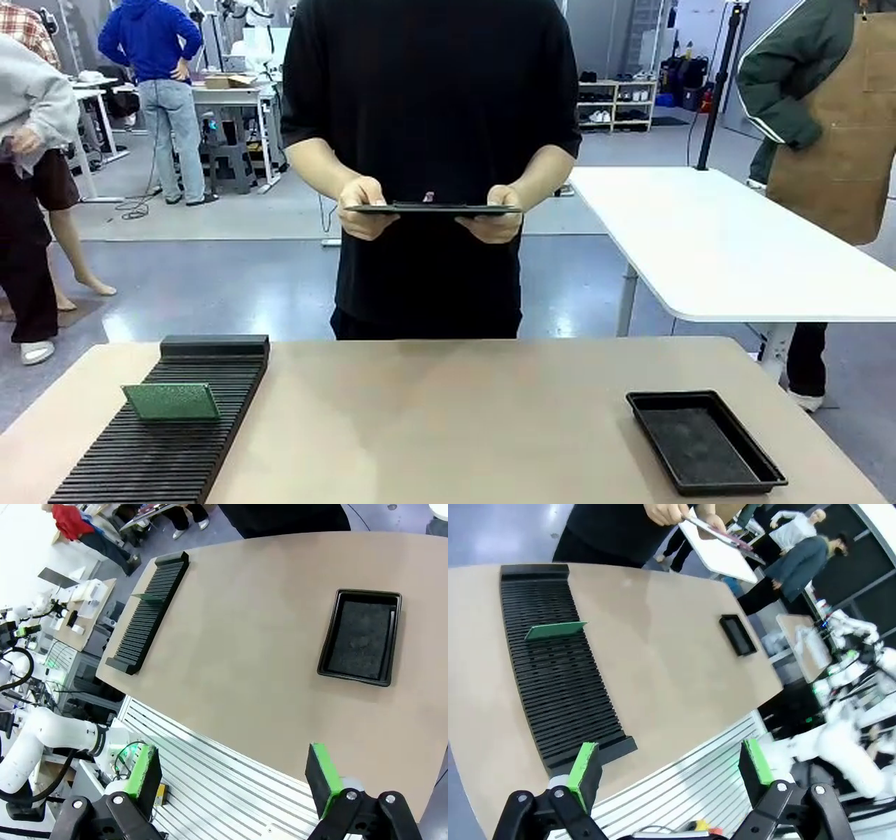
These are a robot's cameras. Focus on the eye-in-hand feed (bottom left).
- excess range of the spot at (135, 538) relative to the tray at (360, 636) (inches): 120.0
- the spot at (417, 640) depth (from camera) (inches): 15.7
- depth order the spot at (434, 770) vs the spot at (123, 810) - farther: spot at (434, 770)
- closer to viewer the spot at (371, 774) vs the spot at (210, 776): spot at (371, 774)
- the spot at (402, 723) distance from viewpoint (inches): 14.8
